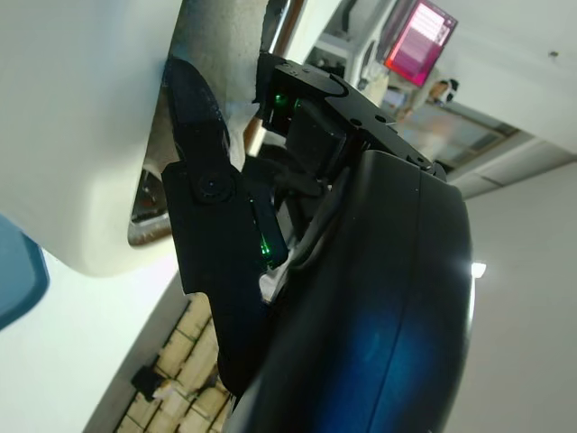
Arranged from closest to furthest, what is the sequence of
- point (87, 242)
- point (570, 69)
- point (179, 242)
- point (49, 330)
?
point (179, 242) < point (87, 242) < point (49, 330) < point (570, 69)

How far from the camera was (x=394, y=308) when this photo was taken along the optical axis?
2.07 inches

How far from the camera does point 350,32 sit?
252.0 centimetres

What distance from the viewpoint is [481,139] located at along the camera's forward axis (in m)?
3.766

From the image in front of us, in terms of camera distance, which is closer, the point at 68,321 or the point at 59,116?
the point at 59,116

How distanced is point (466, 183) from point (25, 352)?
518.6 centimetres

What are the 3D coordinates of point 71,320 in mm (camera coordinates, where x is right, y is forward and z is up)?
(-281, 364, -148)

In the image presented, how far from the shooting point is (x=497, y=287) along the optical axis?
2.851 m

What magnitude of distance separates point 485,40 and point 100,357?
330.4cm

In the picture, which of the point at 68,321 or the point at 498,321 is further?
the point at 498,321

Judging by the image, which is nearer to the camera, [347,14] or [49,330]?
[49,330]

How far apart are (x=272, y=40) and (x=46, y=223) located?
0.145 metres

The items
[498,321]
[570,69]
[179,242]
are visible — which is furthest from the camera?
[498,321]

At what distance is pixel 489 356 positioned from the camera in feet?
8.050

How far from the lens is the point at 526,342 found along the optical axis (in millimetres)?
2234

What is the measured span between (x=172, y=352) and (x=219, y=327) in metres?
3.268

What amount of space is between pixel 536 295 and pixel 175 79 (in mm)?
3414

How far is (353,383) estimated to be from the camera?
48mm

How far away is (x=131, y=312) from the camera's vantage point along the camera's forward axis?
1.625ft

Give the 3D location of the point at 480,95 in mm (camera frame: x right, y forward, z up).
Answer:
(2106, 2785, 1212)

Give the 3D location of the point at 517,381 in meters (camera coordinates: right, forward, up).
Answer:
(1.934, 2.123, -1.373)

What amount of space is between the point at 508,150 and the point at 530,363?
251.8 cm

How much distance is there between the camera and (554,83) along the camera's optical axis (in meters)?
2.258
